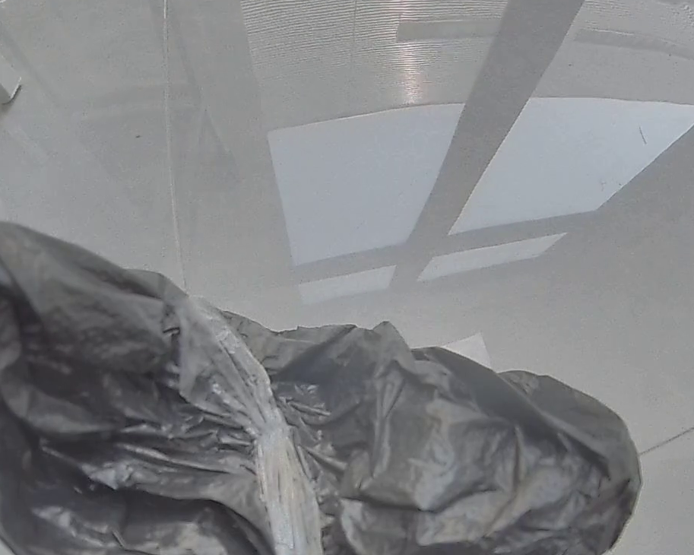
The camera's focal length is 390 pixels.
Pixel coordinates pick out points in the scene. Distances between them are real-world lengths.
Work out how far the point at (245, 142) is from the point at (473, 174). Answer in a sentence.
A string stretched from the point at (245, 142) to the point at (473, 174) would measure 16.3 cm.

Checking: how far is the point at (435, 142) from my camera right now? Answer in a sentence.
Along the camera's viewing axis, the point at (435, 142) is 27.9 cm out.

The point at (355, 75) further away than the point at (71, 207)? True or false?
true

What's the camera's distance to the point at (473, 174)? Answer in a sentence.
Along the camera's viewing axis, the point at (473, 174) is 27.0 cm out.

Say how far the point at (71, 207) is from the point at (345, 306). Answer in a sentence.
The distance of the point at (71, 207) from the point at (345, 306) is about 22.3 cm.

